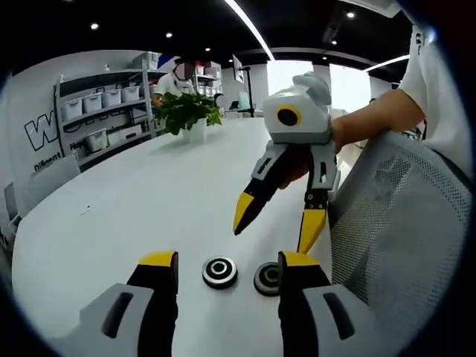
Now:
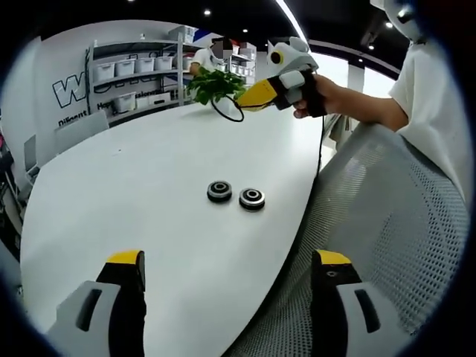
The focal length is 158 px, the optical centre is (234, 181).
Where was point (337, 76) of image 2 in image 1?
hidden
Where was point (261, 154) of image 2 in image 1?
hidden
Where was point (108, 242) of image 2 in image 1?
out of view
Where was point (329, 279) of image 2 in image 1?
on the gripper
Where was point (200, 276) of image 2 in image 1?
out of view
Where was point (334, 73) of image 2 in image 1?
hidden
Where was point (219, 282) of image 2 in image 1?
out of view
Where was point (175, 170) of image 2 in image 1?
[153, 238]
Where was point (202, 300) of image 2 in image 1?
out of view
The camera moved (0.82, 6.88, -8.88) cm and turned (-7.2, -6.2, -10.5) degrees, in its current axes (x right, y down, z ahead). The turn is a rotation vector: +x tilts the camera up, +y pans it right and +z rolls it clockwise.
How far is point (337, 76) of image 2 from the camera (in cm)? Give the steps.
In image 1: hidden, so can't triangulate
Depth ≈ 351.5 cm
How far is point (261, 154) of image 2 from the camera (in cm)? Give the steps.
In image 1: hidden, so can't triangulate
Depth ≈ 42.9 cm
